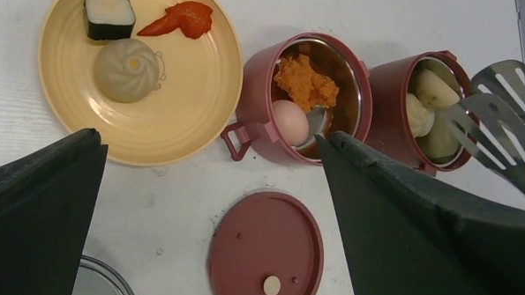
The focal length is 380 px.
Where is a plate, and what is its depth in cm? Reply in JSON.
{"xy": [157, 129], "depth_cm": 38.1}
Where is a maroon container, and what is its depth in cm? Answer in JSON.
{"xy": [391, 138], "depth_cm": 42.9}
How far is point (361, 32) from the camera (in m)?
0.55
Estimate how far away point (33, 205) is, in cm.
9.6
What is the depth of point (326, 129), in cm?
45.3
